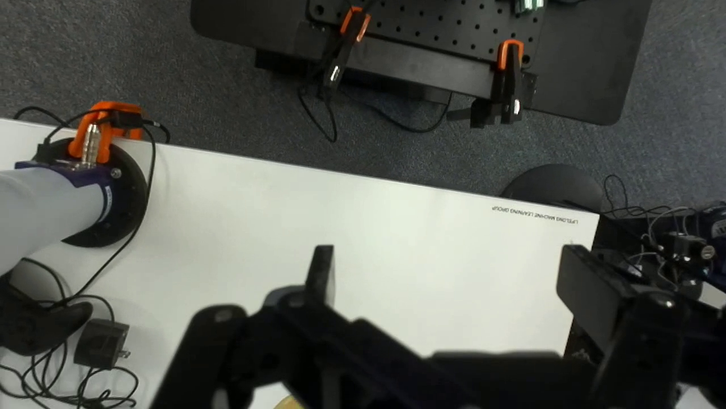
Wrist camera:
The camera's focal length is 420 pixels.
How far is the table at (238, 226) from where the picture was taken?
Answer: 25.4 inches
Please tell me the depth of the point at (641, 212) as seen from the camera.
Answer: 46.0 inches
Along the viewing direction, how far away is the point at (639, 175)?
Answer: 62.3 inches
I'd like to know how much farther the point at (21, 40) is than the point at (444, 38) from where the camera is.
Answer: 28.7 inches
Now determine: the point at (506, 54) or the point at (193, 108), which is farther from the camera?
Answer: The point at (193, 108)
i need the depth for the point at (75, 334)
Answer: 25.8 inches
